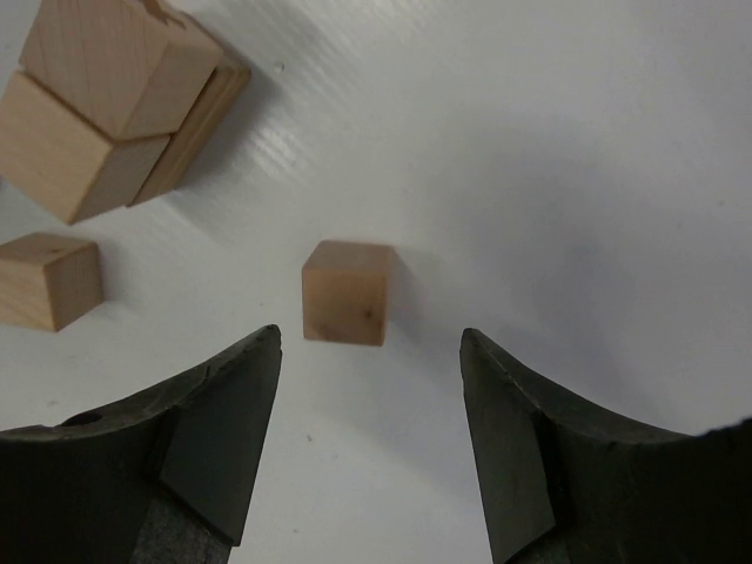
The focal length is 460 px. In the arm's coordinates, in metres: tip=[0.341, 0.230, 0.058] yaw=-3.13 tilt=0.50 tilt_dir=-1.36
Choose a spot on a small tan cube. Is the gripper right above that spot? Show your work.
Small tan cube: at (346, 293)
Going straight down, the gripper lands at: (375, 315)
Offset right in the image ~ -0.010 m
Offset up in the image ~ 0.008 m
Image right, in the arm's axes = (cos(yaw), sin(yaw)) = (cos(-3.13), sin(-3.13)) = (-1.000, -0.012)
Image up, in the arm's axes = (-sin(yaw), cos(yaw)) = (0.012, -1.000)
Move = offset right * image right + offset up * image up = -0.010 * (-1.000, -0.012) + 0.008 * (0.012, -1.000) = (0.010, -0.008) m
Goal = tip + move = (0.341, 0.230) + (0.010, -0.008) = (0.351, 0.222) m
Distance to move = sqrt(0.010**2 + (-0.008)**2) = 0.013 m
Lined up (within 0.02 m)? 0.013 < 0.02, so yes
